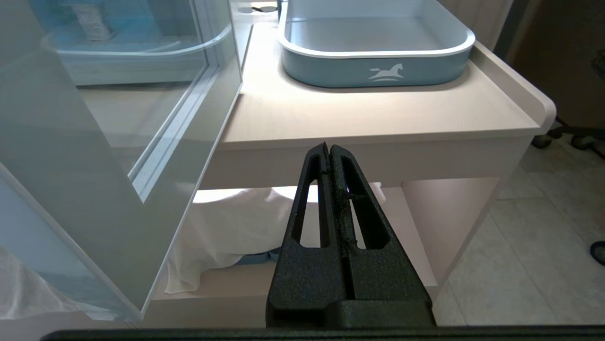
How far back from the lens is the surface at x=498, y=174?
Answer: 0.503 m.
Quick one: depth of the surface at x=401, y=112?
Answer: 0.460 m.
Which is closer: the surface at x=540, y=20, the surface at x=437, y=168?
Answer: The surface at x=437, y=168.
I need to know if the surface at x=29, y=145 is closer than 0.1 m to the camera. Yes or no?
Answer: No.
